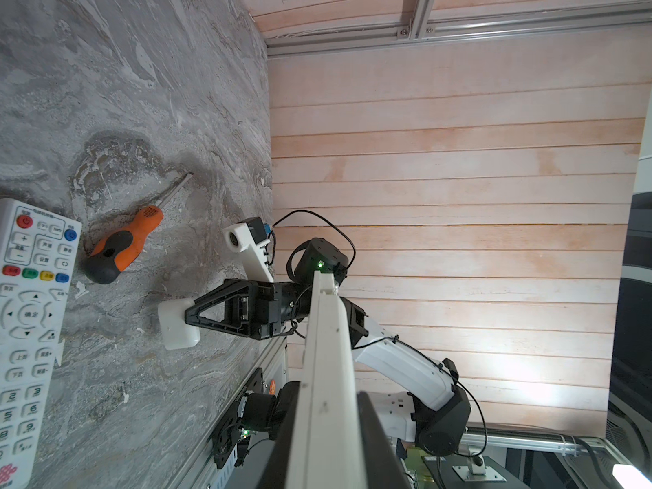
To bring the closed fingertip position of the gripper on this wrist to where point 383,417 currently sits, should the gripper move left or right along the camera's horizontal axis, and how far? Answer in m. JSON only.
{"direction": "right", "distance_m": 0.097}

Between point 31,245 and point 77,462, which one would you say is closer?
point 31,245

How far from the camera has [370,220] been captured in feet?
2.597

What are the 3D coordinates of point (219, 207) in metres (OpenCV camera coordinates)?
(-0.183, -0.058, 0.478)

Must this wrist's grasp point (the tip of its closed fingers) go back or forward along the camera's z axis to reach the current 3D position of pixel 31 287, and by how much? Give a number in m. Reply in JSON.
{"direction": "forward", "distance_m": 0.103}

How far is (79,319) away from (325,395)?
0.280m

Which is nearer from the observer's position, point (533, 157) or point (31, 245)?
point (31, 245)

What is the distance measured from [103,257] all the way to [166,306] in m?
0.101

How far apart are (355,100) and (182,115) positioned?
50.1cm

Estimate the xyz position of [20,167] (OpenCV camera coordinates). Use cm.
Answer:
(-22.5, -5.3, 20.6)

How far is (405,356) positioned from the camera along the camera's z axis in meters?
0.442

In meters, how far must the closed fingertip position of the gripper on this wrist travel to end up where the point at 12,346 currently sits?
0.228

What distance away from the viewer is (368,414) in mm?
79

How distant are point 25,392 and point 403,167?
0.767 metres

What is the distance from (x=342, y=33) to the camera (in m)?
0.707

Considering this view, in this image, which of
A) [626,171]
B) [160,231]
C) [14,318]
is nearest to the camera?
[14,318]

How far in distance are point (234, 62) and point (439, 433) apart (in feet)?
2.328

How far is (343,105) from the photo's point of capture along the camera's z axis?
75.9cm

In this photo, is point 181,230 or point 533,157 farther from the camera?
point 533,157

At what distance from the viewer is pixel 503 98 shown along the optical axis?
70.0cm

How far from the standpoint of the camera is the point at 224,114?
49.5cm

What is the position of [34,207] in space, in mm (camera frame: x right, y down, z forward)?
(-209, -25, 200)

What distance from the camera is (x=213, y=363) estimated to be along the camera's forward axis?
45.8 centimetres

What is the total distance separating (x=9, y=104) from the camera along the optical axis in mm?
200

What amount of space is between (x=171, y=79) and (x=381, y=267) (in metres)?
0.629

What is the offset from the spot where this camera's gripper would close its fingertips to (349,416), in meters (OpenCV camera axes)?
(0.006, -0.013, -0.025)

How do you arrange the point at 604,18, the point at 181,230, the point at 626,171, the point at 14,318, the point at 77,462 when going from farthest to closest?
the point at 626,171 > the point at 604,18 > the point at 181,230 > the point at 77,462 > the point at 14,318
